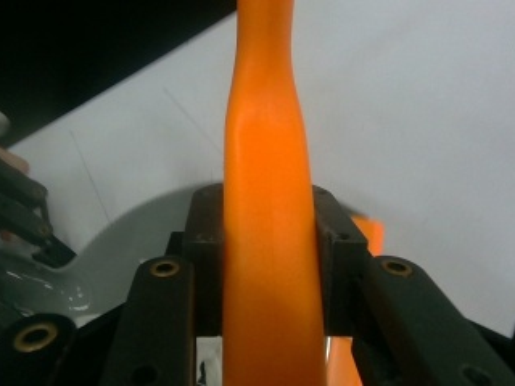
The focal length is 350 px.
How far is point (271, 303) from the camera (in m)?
0.077
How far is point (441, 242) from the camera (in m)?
0.171
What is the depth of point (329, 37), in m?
0.286
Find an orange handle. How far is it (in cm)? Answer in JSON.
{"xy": [274, 349], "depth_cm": 7.4}
